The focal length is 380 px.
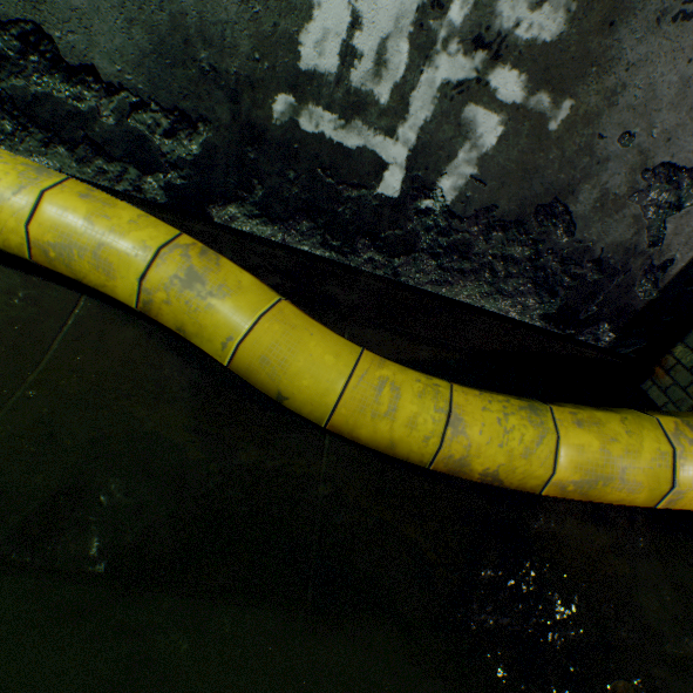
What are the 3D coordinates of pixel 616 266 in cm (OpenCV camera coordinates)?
(150, -44, 207)

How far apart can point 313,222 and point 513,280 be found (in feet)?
3.83

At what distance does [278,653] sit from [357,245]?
1.80 metres

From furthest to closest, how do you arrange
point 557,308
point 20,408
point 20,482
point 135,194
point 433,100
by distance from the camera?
point 557,308 → point 135,194 → point 433,100 → point 20,408 → point 20,482

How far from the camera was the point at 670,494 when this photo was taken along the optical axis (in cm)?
148

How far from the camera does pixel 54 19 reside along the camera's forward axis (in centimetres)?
153

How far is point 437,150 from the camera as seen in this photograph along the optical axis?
5.77 feet

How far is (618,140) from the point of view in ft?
5.60

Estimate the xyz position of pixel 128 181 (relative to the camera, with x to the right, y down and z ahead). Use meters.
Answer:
(-1.07, -0.81, 1.88)

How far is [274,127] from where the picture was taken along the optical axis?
1724 mm

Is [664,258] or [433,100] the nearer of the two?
[433,100]

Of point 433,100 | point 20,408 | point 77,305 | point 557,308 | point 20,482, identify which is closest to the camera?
point 20,482

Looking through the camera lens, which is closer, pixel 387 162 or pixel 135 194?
pixel 387 162

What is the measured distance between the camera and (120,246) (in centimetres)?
152

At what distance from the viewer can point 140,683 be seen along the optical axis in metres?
1.10

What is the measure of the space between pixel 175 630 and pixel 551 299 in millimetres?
2368

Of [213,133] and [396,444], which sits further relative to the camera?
[213,133]

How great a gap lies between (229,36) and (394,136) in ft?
2.51

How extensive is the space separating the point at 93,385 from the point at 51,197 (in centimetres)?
75

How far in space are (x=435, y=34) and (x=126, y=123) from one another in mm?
1382

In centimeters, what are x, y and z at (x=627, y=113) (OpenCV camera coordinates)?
(123, -102, 164)

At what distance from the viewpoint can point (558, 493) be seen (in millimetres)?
1549

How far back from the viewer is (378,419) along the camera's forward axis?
5.00 ft
